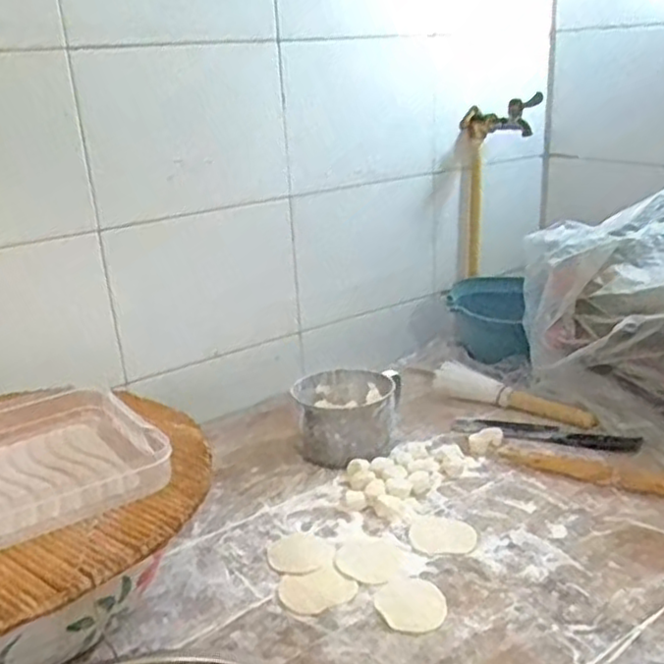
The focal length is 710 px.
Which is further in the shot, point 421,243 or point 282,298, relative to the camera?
point 421,243

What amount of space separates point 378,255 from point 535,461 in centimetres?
55.6

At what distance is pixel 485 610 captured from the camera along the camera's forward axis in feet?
2.258

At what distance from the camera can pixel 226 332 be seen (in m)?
1.247

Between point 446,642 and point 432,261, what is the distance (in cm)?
88.8

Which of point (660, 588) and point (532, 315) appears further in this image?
point (532, 315)

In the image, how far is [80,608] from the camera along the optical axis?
1.925 ft

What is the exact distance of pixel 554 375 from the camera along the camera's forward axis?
1.054 m

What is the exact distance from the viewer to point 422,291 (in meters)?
1.433

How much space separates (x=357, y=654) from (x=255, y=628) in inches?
4.04

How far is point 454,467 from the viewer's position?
907mm

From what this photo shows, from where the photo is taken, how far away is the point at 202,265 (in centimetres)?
119.8

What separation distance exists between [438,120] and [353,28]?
24.2 cm

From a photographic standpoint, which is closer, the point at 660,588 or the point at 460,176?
the point at 660,588

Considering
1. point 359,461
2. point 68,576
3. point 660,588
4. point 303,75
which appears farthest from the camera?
point 303,75

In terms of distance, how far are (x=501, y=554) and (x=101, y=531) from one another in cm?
41.8

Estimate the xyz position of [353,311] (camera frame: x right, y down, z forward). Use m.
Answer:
(0.040, -0.038, 1.335)

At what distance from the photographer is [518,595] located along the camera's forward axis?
0.705m

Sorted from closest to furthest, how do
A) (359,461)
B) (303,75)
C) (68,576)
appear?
(68,576), (359,461), (303,75)

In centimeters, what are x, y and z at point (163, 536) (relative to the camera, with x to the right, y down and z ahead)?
(-13.8, 16.8, 58.4)

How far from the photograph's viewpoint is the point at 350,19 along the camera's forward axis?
4.437 ft

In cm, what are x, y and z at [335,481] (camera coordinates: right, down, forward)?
(0.4, 19.0, 90.5)

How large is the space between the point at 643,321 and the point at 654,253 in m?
0.140
